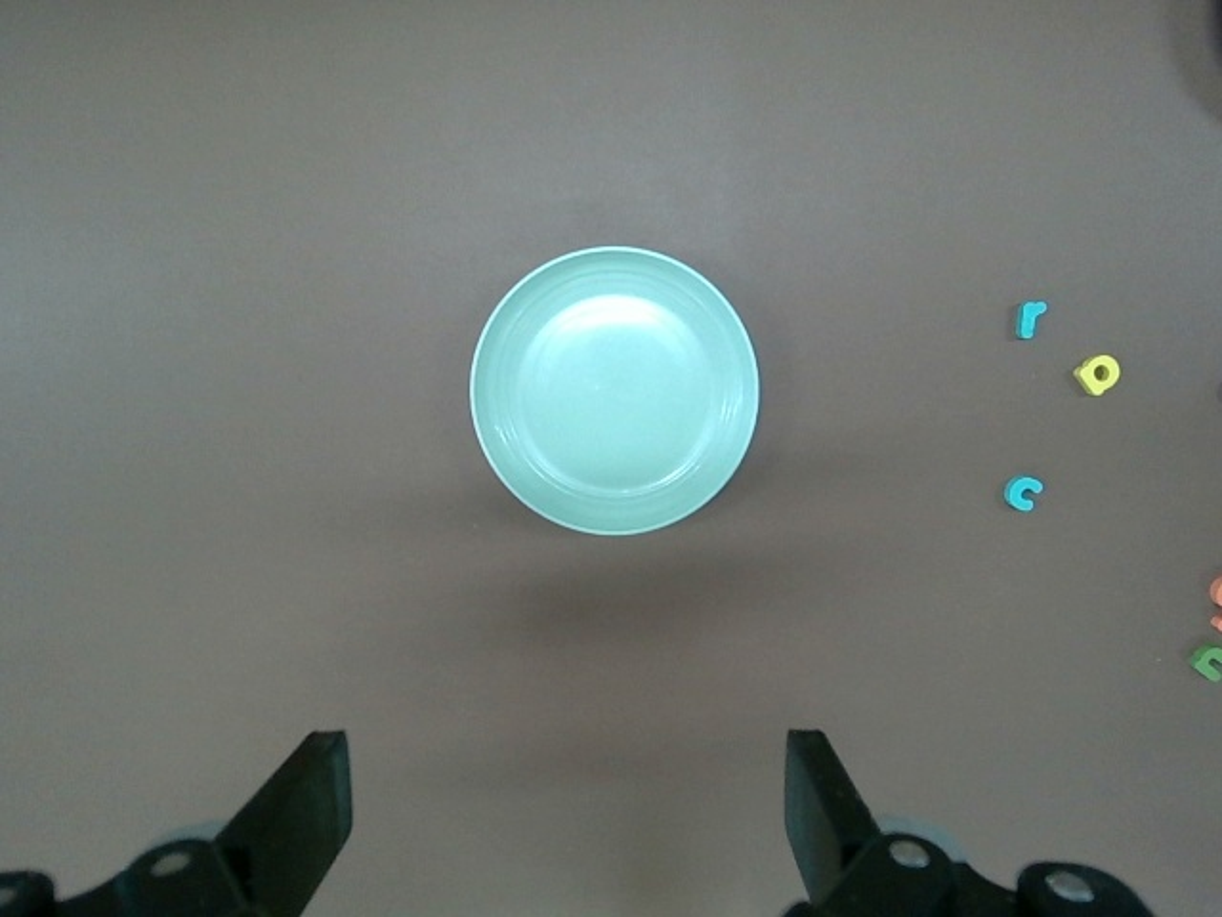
The span of the pale mint-green round plate from edge to edge is 0.20 m.
